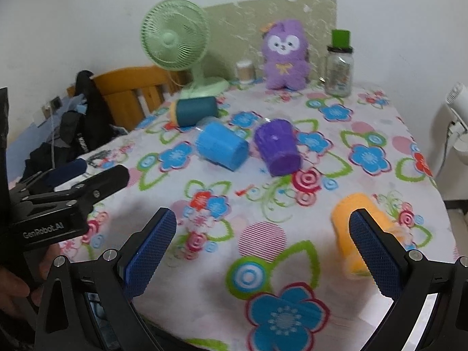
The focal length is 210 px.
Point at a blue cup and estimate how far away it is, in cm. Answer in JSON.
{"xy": [217, 142], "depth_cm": 32.8}
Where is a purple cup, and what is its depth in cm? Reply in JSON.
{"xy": [274, 137], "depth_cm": 31.6}
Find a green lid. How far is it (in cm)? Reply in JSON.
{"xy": [340, 36], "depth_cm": 45.4}
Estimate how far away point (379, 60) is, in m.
0.58
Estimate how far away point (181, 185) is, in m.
0.33
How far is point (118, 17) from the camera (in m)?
0.62
